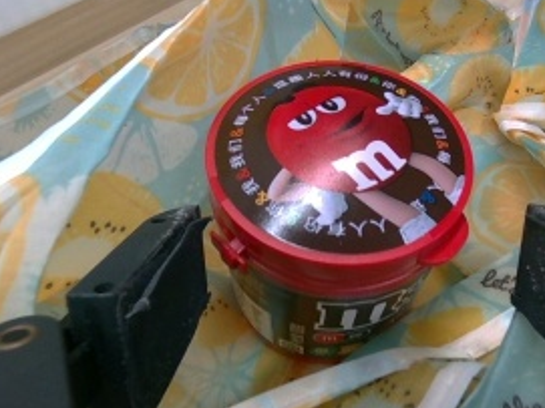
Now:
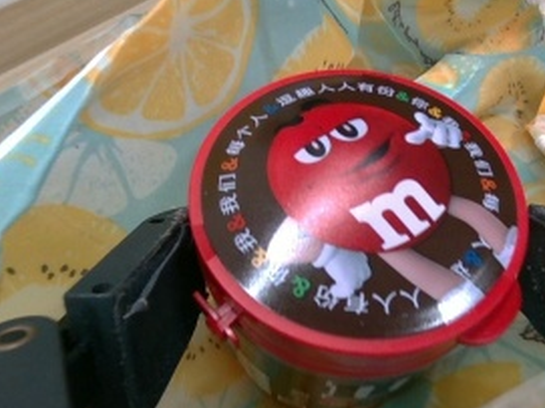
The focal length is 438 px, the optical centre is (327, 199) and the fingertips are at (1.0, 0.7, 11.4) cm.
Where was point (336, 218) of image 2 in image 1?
[320, 169]
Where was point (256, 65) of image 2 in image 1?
[261, 61]
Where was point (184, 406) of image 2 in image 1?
[198, 355]
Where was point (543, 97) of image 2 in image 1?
[507, 89]
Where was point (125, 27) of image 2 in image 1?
[142, 36]
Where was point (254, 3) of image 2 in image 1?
[262, 10]
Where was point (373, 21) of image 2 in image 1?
[357, 26]
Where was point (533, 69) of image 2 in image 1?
[498, 65]
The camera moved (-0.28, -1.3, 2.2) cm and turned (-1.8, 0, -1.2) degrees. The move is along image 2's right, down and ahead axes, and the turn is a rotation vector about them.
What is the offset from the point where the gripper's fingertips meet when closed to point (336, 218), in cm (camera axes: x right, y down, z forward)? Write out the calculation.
In image 1: (320, 169)
Lens distortion: small
Without the rotation = (320, 169) rotated by (1.8, 0, 1.2) degrees = (321, 155)
Shift in y = 155 - 218 = -63 px
Pixels from centre = 155 - 199 = -44 px
Depth = (focal length * move down - pixels from centre * move ahead) / shift = (438 * (-1.3) - (-44) * 2.2) / (-63) = (-569.4 - (-96.8)) / (-63) = -472.6 / (-63) = 7.5 cm
Right of the camera = (x - centre x) * depth / focal length = (336 - 327) * 7.5 / 438 = 0.2 cm
Down from the camera = (y - centre y) * depth / focal length = (218 - 199) * 7.5 / 438 = 0.3 cm
Offset = (right, down, depth) - fingertips = (0.2, 0.3, 7.5) - (1.0, 0.7, 11.4) = (-0.8, -0.4, -3.9) cm
Between the fingers? maybe
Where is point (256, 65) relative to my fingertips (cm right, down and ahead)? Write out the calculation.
In image 1: (261, 61)
Lens distortion: small
Without the rotation = (261, 61) rotated by (1.8, 0, 1.2) degrees = (263, 44)
Shift in y = 44 - 65 = -21 px
Pixels from centre = 44 - 199 = -155 px
Depth = (focal length * move down - pixels from centre * move ahead) / shift = (438 * (-1.3) - (-155) * 2.2) / (-21) = (-569.4 - (-341)) / (-21) = -228.4 / (-21) = 10.9 cm
Right of the camera = (x - centre x) * depth / focal length = (256 - 327) * 10.9 / 438 = -1.8 cm
Down from the camera = (y - centre y) * depth / focal length = (65 - 199) * 10.9 / 438 = -3.3 cm
Offset = (right, down, depth) - fingertips = (-1.8, -3.3, 10.9) - (1.0, 0.7, 11.4) = (-2.8, -4.0, -0.5) cm
Between the fingers? no
